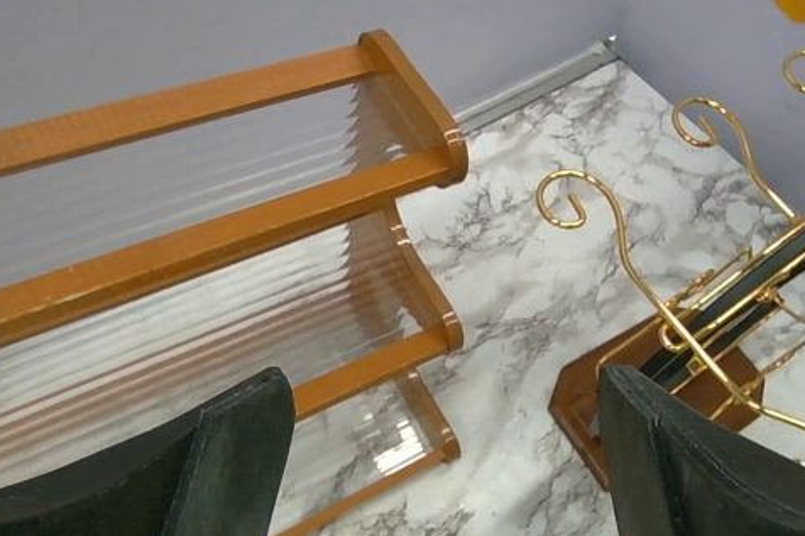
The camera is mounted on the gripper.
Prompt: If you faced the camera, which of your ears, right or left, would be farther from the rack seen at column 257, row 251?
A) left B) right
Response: A)

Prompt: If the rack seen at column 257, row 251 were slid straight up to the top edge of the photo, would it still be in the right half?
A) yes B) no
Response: B)

